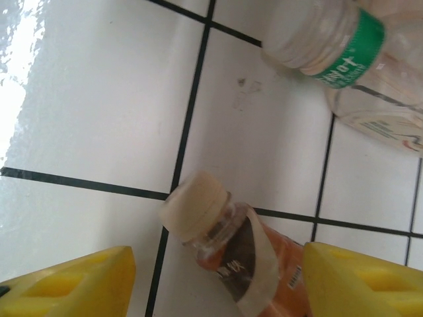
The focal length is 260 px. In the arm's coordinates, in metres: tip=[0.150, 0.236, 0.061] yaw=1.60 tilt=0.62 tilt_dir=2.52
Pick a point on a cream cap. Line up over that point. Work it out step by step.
Cream cap: at (194, 206)
Spot straight below the gripper: (196, 241)
Error right in the picture ≈ -0.001 m
Error up in the picture ≈ 0.015 m
Picture right, in the arm's axes = (cos(yaw), sin(yaw)) = (cos(1.60), sin(1.60)) = (-0.029, 1.000)
Picture up, in the arm's axes = (-sin(yaw), cos(yaw)) = (-1.000, -0.029)
Move = error right × picture right + error up × picture up = -0.001 × (-0.029, 1.000) + 0.015 × (-1.000, -0.029) = (-0.015, -0.001) m
Target = tip + move = (0.150, 0.236) + (-0.015, -0.001) = (0.135, 0.235) m
Distance to move = √((-0.015)² + (-0.001)²) = 0.015 m
Already lined up (within 0.02 m)? 0.015 < 0.02, so yes
